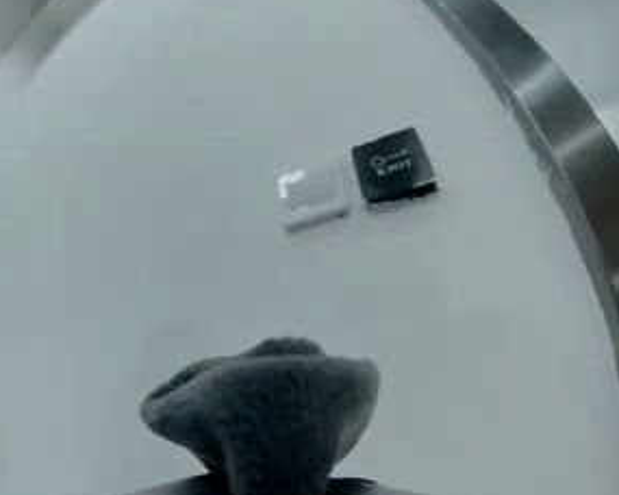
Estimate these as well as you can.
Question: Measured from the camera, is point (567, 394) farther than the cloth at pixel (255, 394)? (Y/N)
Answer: Y

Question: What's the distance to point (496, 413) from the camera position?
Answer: ~239 millimeters

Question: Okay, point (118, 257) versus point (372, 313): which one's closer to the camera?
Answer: point (372, 313)

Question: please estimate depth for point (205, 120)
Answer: ~578 millimeters

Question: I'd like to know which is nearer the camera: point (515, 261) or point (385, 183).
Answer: point (515, 261)

